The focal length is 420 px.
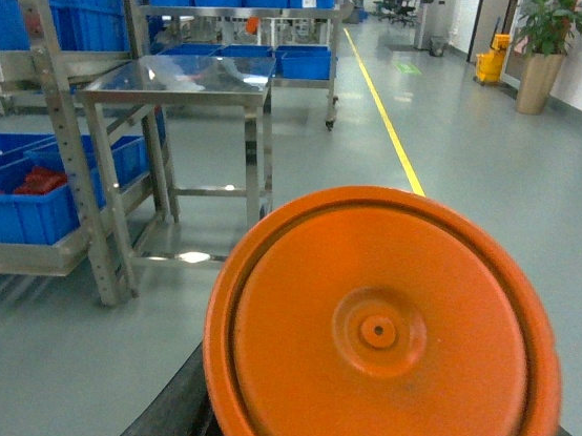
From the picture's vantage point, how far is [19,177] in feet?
5.11

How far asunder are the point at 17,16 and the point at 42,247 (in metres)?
0.65

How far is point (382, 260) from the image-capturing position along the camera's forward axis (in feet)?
0.22

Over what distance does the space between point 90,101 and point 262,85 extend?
1.624 ft

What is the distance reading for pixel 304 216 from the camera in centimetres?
6.9

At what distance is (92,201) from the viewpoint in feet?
4.35

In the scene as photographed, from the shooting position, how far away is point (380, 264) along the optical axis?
0.222 feet

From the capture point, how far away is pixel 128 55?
1.68 m

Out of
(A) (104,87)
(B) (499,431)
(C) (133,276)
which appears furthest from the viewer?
(C) (133,276)

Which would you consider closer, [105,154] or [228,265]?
[228,265]

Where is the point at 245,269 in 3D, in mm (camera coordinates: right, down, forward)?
(-7, 8, 68)

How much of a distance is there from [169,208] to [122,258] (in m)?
0.63

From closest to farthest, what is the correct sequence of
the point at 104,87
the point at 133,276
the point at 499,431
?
1. the point at 499,431
2. the point at 104,87
3. the point at 133,276

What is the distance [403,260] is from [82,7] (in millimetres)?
1653

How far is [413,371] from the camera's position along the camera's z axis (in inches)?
2.68

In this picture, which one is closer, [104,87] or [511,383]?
[511,383]

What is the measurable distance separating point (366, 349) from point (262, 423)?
0.066 feet

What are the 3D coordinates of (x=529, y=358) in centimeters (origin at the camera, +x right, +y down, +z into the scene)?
(3.7, 2.2, 6.6)

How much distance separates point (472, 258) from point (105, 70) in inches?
62.68

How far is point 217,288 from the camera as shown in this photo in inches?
2.67

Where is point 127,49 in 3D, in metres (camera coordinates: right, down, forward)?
(-0.672, -0.692, 1.731)

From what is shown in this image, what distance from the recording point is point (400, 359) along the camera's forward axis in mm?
68

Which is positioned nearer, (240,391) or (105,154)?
(240,391)
